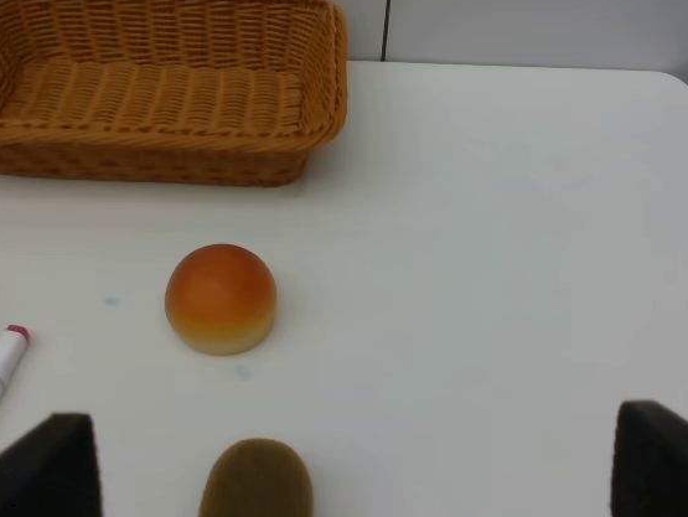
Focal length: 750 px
Find the distance between the surface at (x=169, y=108) and the camera. Answer in m. Roughly is fine.
Around 0.60 m.

Is the surface at (x=370, y=256) nearer to the camera than the surface at (x=58, y=109), or the other way round?
The surface at (x=370, y=256) is in front.

is the surface at (x=399, y=480) more distant from the lens than the surface at (x=374, y=278)
no

Which of the surface at (x=339, y=339) and the surface at (x=443, y=135) is at the greater distance from the camera?
Looks like the surface at (x=443, y=135).

